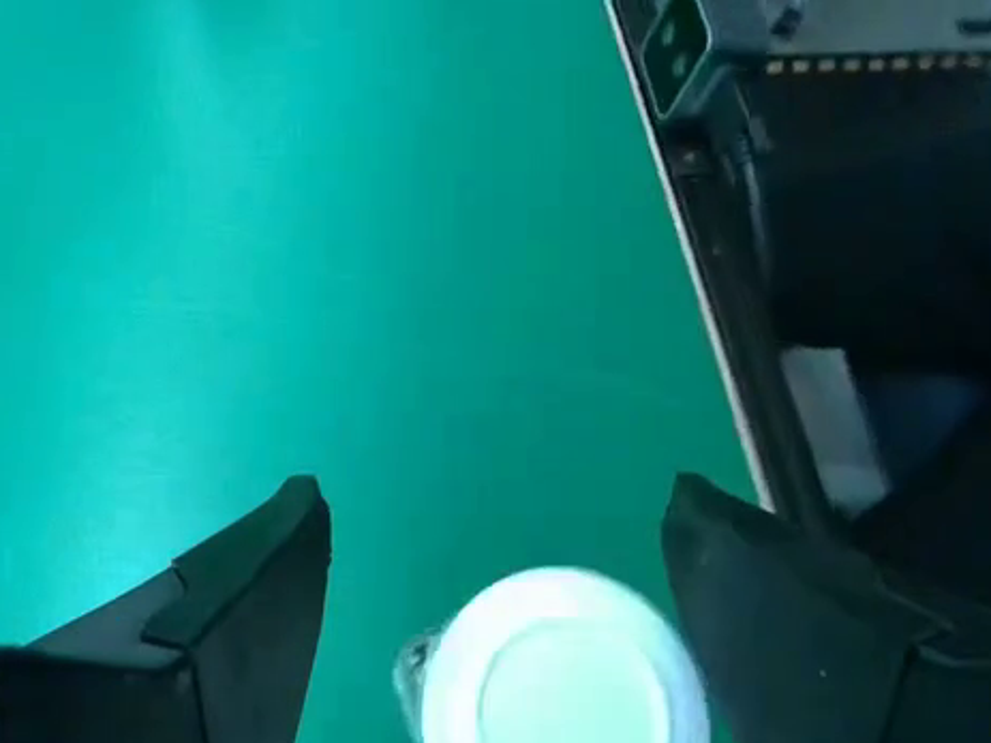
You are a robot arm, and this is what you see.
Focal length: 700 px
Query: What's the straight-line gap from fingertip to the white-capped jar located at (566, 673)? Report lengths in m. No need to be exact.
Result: approximately 0.03m
